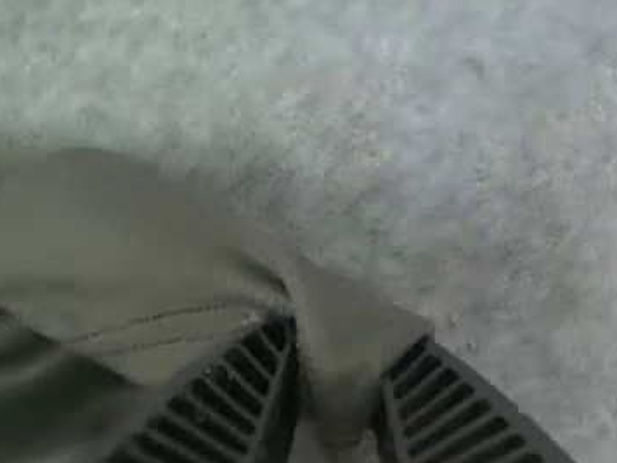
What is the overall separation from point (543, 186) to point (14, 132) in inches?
7.51

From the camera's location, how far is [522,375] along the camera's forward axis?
11.59 inches

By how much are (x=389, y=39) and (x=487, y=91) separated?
4.5cm

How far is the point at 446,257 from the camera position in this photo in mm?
289

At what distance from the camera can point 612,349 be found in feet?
1.01

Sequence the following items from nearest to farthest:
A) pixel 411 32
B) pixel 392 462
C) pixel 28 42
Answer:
pixel 392 462
pixel 28 42
pixel 411 32

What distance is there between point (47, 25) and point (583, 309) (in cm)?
22.0

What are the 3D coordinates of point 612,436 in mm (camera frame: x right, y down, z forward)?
(120, 81, 304)

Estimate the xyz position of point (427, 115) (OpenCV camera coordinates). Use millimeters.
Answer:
(45, -44, 291)

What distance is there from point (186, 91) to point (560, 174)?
0.491ft

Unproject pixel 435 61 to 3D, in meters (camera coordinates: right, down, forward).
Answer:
(0.049, -0.065, 0.294)

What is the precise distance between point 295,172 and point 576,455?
0.15 meters

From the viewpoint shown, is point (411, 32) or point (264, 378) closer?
point (264, 378)

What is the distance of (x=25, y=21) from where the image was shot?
0.25 m

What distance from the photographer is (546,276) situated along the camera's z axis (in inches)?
11.84

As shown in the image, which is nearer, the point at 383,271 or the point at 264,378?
the point at 264,378

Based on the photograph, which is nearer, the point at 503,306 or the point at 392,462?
the point at 392,462

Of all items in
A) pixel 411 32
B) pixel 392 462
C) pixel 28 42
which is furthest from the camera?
pixel 411 32

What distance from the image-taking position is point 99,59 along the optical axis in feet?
0.85

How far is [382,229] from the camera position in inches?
11.14

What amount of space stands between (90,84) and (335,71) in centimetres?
8.3

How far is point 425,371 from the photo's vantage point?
116mm

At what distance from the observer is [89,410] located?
22.9 cm
